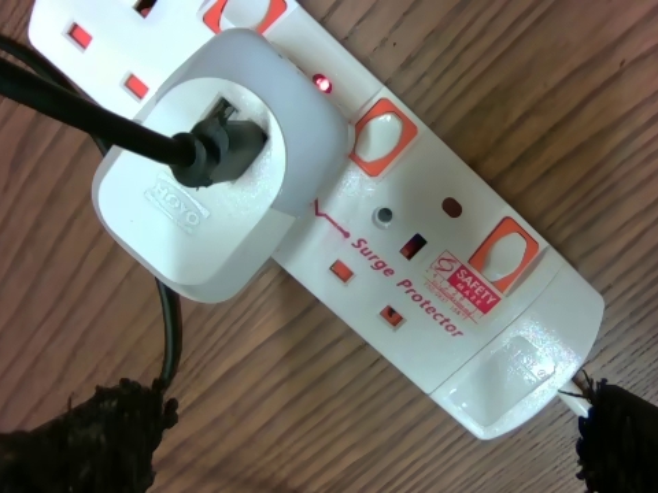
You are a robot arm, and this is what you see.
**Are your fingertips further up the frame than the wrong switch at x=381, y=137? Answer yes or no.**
no

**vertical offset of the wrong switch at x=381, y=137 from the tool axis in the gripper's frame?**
1.8 inches up

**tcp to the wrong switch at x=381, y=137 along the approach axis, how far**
about 2.5 inches

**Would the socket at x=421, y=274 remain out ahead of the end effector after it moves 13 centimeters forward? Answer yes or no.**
no

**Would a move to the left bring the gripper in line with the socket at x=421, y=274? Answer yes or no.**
no

